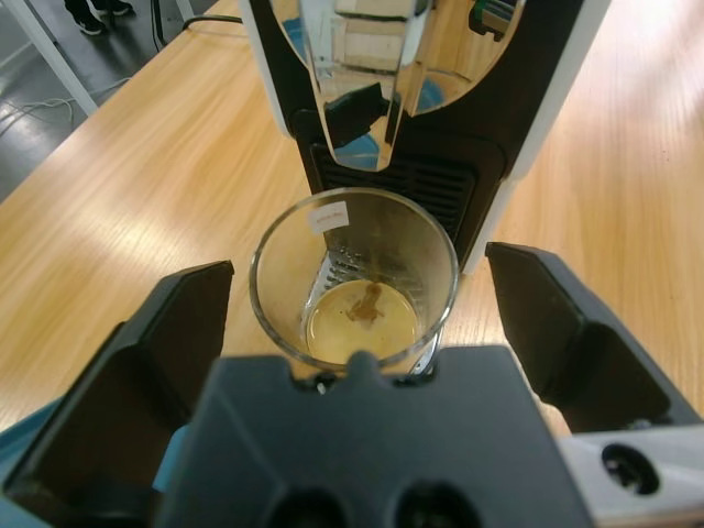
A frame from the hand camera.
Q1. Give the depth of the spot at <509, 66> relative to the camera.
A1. Depth: 8.9 cm.

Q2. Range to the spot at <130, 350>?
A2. The spot at <130, 350> sits about 7.0 cm away.

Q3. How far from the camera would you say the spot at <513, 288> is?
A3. 10.2 cm.

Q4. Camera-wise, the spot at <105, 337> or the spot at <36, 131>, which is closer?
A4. The nearer one is the spot at <105, 337>.

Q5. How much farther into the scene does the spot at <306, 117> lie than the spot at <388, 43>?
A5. Something like 5.8 cm.

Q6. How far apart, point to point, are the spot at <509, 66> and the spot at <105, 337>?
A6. approx 27.1 cm

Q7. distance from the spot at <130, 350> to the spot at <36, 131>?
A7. Roughly 227.0 cm.

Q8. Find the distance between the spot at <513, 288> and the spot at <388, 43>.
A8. About 7.5 cm apart.

